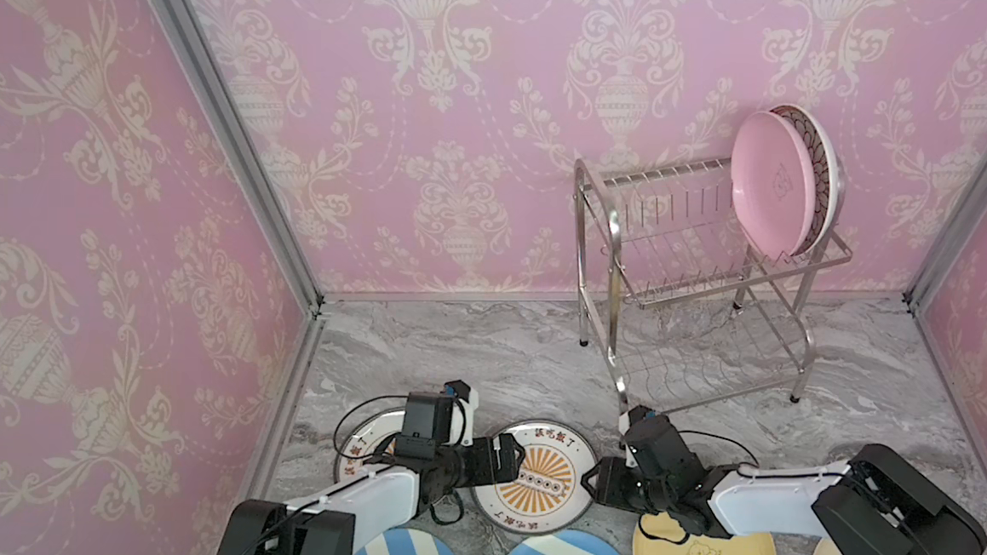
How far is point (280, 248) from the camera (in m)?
1.14
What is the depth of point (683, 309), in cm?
122.0
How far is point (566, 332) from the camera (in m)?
1.18
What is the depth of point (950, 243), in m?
1.16
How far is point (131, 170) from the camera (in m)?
0.79
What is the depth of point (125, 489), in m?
0.78
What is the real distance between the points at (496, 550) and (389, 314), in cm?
53.4
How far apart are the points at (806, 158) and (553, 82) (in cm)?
39.6
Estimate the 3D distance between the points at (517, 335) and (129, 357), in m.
0.59
